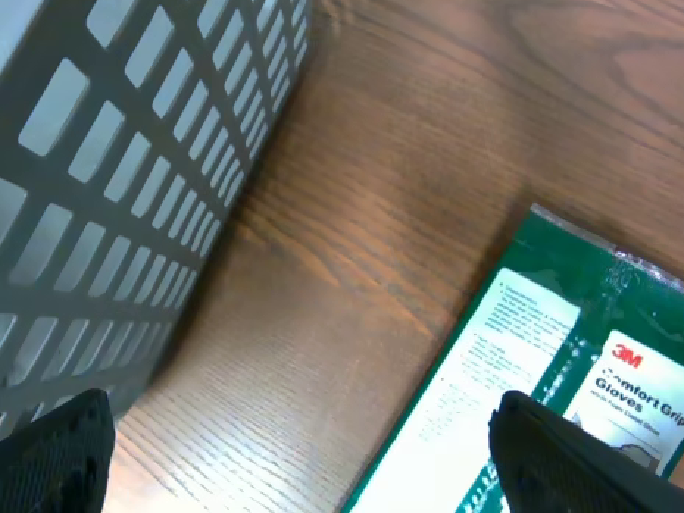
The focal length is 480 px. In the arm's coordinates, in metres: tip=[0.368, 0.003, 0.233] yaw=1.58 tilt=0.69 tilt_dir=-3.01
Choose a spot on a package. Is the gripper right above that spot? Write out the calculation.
Package: at (586, 331)
Spot straight below the gripper: (330, 378)
Offset right in the picture ≈ 0.152 m
Offset up in the picture ≈ 0.029 m
Picture right, in the arm's axes = (cos(yaw), sin(yaw)) = (cos(1.58), sin(1.58)) = (-0.009, 1.000)
Picture up, in the arm's axes = (-sin(yaw), cos(yaw)) = (-1.000, -0.009)
Move = offset right * picture right + offset up * picture up = 0.152 * (-0.009, 1.000) + 0.029 * (-1.000, -0.009) = (-0.030, 0.152) m
Goal = tip + move = (0.368, 0.003) + (-0.030, 0.152) = (0.338, 0.155) m
Length of the move = sqrt((-0.030)^2 + 0.152^2) = 0.155 m
Lined up (within 0.02 m)? 0.155 >= 0.02, so no
